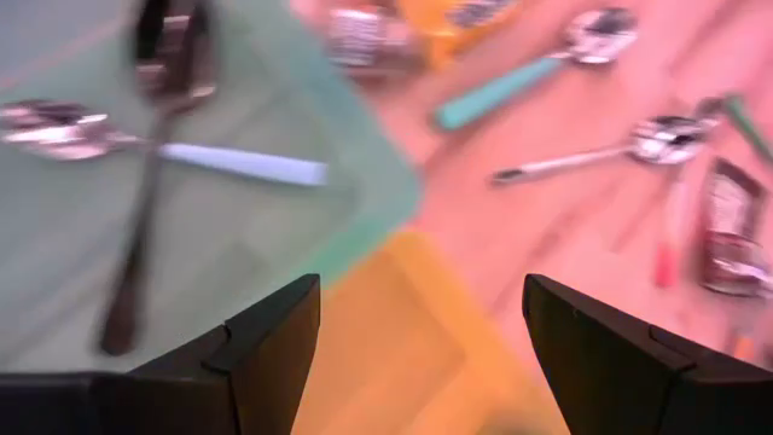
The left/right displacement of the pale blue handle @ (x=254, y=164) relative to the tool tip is 9.1 cm left.
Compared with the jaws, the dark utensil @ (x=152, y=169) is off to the left.
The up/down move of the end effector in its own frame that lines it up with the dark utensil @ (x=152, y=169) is 0.8 cm up.
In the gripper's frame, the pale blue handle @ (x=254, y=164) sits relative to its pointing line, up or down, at 0.8 cm up.
